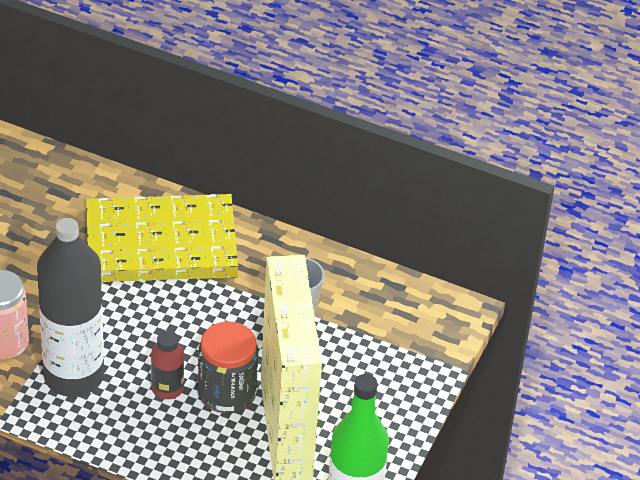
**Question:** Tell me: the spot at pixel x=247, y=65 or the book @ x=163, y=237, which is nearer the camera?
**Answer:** the book @ x=163, y=237

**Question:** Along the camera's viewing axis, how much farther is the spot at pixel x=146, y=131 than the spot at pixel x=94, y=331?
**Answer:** Around 0.54 meters, I think.

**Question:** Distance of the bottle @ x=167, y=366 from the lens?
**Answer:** Approximately 3.19 meters.

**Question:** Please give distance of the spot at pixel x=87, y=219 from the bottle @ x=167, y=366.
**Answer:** About 0.36 meters, straight-line.

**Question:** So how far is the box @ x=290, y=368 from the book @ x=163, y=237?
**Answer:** Just about 0.55 meters.

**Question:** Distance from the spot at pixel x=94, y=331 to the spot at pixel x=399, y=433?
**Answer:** My estimate is 0.46 meters.

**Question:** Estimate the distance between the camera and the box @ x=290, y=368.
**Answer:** I'd estimate 2.95 meters.

